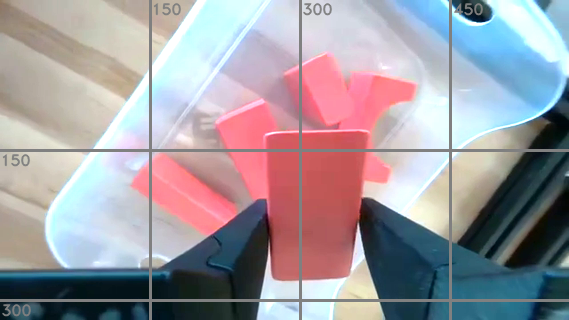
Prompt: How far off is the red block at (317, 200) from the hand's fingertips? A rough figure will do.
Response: 2 cm

